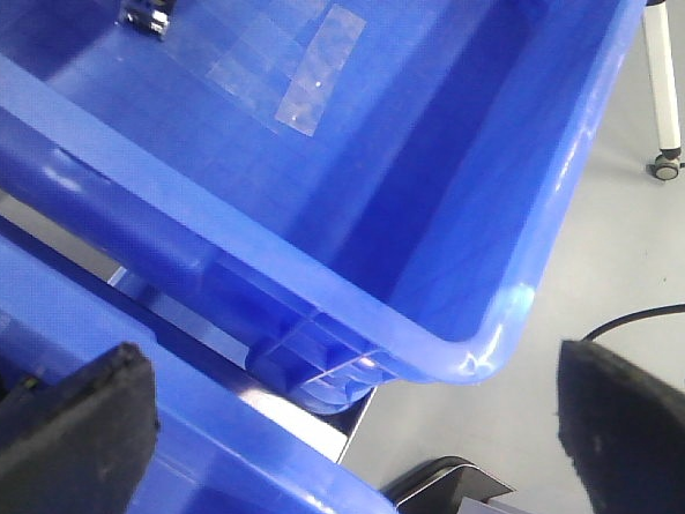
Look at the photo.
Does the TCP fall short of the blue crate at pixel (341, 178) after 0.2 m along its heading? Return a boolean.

True

